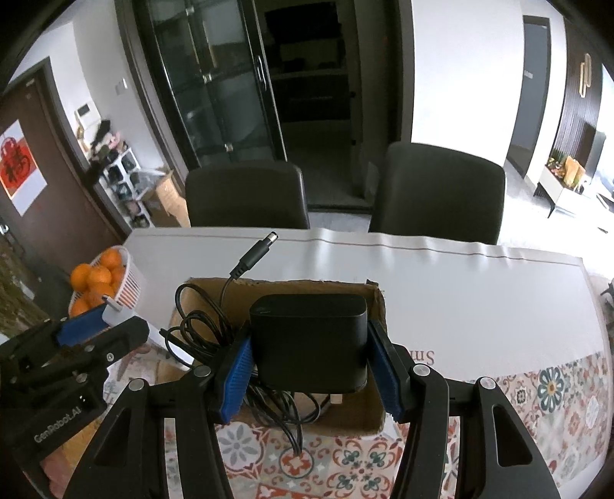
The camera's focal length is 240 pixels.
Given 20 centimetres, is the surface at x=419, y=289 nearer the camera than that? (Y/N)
N

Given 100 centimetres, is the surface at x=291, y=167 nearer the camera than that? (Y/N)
Y

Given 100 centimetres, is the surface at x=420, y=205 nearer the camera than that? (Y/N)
Y

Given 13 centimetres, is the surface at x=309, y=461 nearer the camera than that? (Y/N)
N

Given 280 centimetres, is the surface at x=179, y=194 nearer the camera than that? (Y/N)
Y

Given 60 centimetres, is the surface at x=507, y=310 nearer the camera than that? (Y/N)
Y

